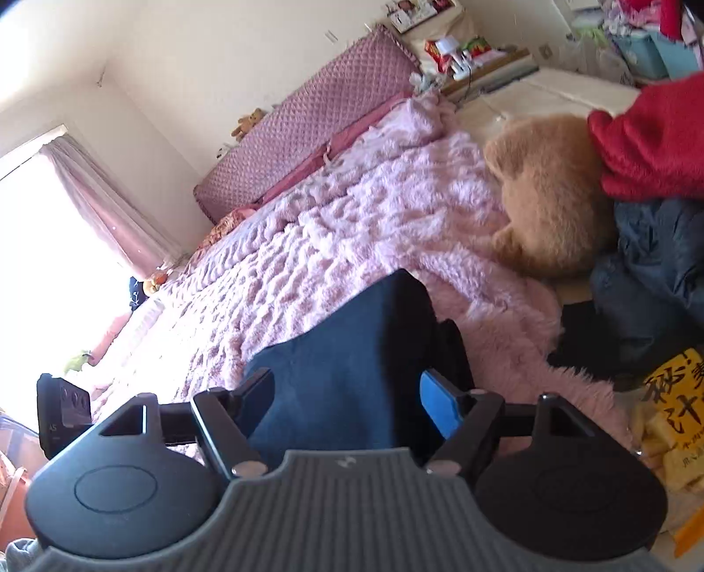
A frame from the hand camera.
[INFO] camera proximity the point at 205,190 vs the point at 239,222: point at 239,222
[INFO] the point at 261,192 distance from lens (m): 2.3
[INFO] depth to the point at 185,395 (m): 0.6
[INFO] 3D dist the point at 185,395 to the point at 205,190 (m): 2.3
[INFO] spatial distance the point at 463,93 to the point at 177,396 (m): 1.4
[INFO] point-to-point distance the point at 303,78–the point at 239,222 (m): 1.1
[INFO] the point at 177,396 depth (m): 0.6
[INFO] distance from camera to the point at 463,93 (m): 1.1
